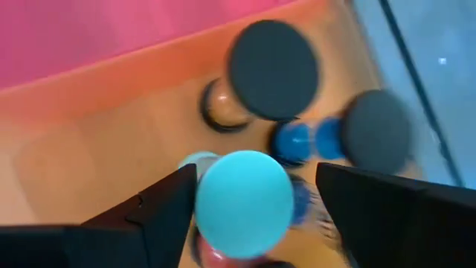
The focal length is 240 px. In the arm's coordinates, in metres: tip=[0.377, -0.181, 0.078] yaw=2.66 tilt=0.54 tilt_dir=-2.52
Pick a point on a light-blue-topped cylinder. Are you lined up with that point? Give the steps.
Light-blue-topped cylinder: at (245, 195)
Going straight down, the gripper lands at: (260, 174)
Gap right in the image ≈ -0.009 m
Gap up in the image ≈ -0.008 m
Image right, in the arm's axes = (cos(yaw), sin(yaw)) = (cos(2.66), sin(2.66)) = (-0.886, 0.463)
Image up, in the arm's axes = (-sin(yaw), cos(yaw)) = (-0.463, -0.886)
Move = gap right × image right + gap up × image up = -0.009 × (-0.886, 0.463) + (-0.008) × (-0.463, -0.886) = (0.012, 0.003) m
Goal = tip + move = (0.377, -0.181) + (0.012, 0.003) = (0.389, -0.178) m
Distance to move = √(0.012² + 0.003²) = 0.012 m
Lined up (within 0.02 m)? 0.012 < 0.02, so yes
